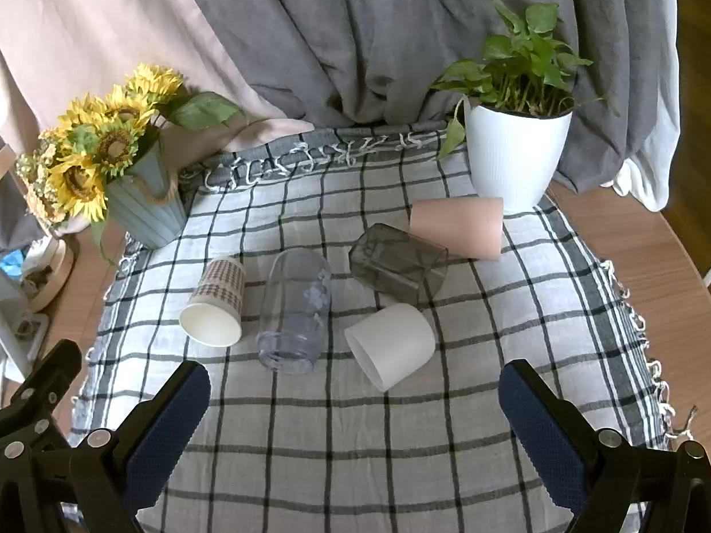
After turning this image a quarter turn counterclockwise, is the small white cup @ 209,316 above or below the pink cup @ 467,226?
Below.
For the quickest grab of the pink cup @ 467,226, should the gripper parked at the right or left edge of the picture be used?
Right.
